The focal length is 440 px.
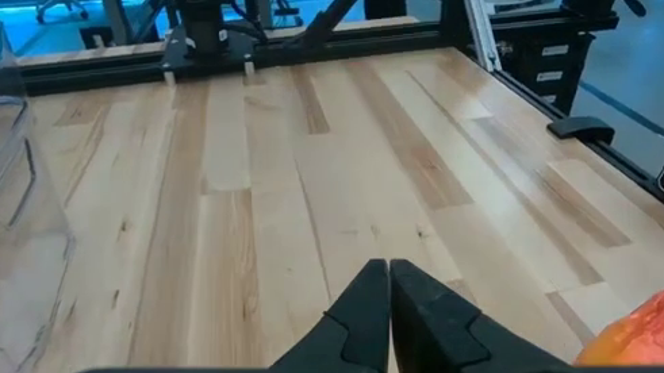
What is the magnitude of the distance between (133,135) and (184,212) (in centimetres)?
17.2

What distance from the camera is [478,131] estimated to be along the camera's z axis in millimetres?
445

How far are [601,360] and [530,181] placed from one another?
8.25 inches

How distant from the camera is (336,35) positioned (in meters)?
0.66

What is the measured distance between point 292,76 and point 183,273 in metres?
0.36

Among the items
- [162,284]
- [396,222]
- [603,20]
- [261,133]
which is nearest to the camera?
[162,284]

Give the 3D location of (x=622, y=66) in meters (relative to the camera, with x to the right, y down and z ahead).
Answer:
(1.755, -0.723, 2.570)

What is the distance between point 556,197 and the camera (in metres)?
0.35

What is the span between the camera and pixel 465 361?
5.8 centimetres

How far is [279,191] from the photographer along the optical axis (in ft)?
1.25

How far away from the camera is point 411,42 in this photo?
65.2 centimetres

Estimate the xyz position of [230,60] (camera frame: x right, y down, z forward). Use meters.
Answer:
(-0.137, -0.171, 0.605)

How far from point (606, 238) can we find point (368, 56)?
0.43 meters

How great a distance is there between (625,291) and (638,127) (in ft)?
7.07

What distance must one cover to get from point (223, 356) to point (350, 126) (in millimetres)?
285

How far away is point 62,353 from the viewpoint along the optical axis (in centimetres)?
25.9

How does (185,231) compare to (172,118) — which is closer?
(185,231)

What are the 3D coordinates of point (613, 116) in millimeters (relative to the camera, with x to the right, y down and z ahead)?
(1377, -341, 2081)

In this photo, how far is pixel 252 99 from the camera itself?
546 millimetres

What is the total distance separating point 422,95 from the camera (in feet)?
1.72

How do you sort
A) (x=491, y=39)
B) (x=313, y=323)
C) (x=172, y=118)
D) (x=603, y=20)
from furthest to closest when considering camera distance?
1. (x=603, y=20)
2. (x=491, y=39)
3. (x=172, y=118)
4. (x=313, y=323)

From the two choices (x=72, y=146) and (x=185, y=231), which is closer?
(x=185, y=231)

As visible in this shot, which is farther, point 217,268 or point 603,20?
point 603,20
